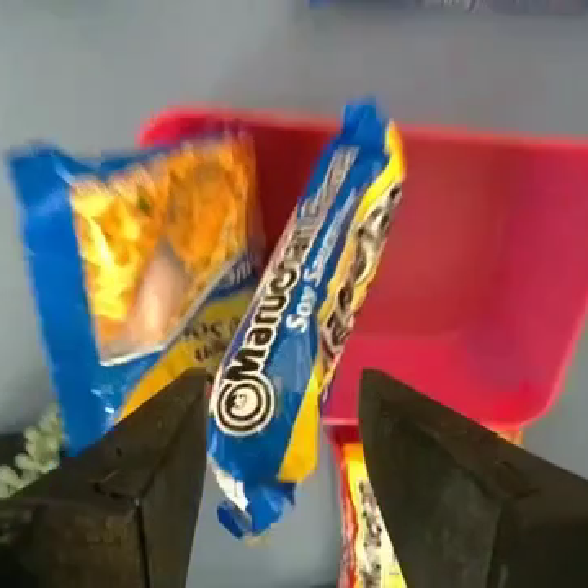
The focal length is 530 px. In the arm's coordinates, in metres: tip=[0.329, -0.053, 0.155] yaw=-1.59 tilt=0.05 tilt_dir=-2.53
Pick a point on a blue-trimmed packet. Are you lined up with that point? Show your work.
Blue-trimmed packet: at (291, 334)
Going straight down, the gripper lands at: (274, 338)
Offset right in the picture ≈ 0.005 m
Offset up in the picture ≈ 0.000 m
Picture right, in the arm's axes = (cos(yaw), sin(yaw)) = (cos(-1.59), sin(-1.59)) = (-0.019, -1.000)
Picture up, in the arm's axes = (-sin(yaw), cos(yaw)) = (1.000, -0.019)
Move = offset right * picture right + offset up * picture up = 0.005 * (-0.019, -1.000) + 0.000 * (1.000, -0.019) = (0.000, -0.005) m
Target = tip + move = (0.329, -0.053) + (0.000, -0.005) = (0.329, -0.058) m
Distance to move = sqrt(0.000^2 + (-0.005)^2) = 0.005 m
Lined up (within 0.02 m)? 0.005 < 0.02, so yes
